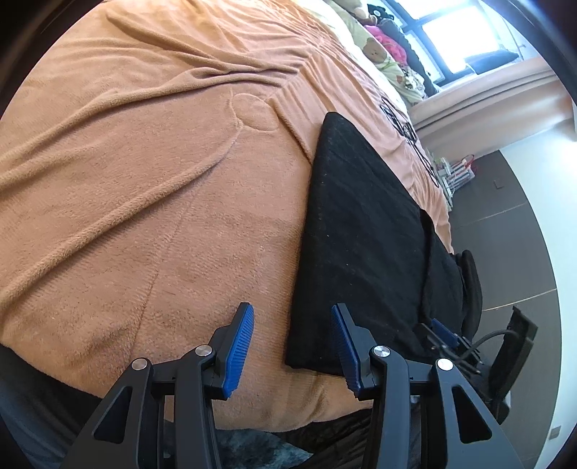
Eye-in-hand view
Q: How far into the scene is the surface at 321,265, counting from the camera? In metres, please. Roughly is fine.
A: The depth of the surface at 321,265 is 0.15 m.
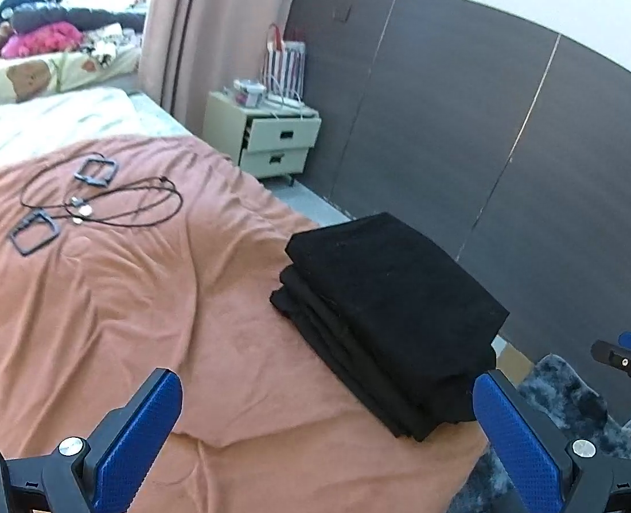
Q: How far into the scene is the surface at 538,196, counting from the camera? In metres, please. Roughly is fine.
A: The depth of the surface at 538,196 is 1.06 m.
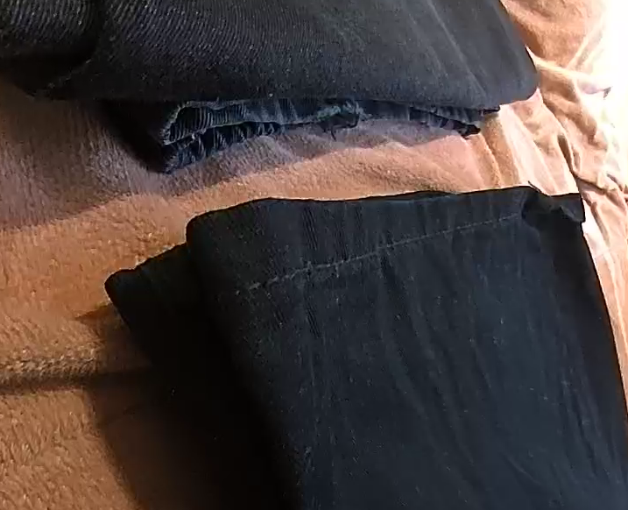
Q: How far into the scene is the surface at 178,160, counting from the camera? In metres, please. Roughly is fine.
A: The depth of the surface at 178,160 is 0.13 m.
